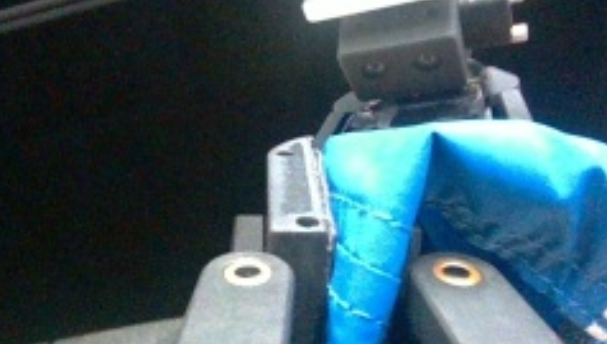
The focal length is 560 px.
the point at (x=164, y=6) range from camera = 4.0 ft
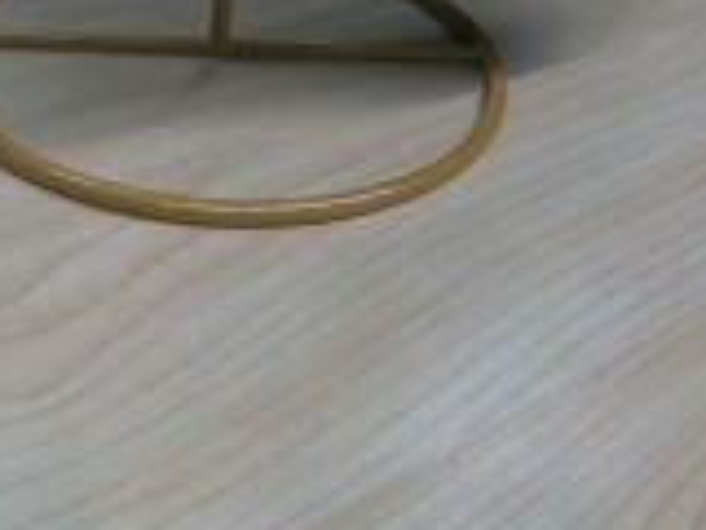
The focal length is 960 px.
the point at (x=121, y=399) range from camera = 0.6 ft
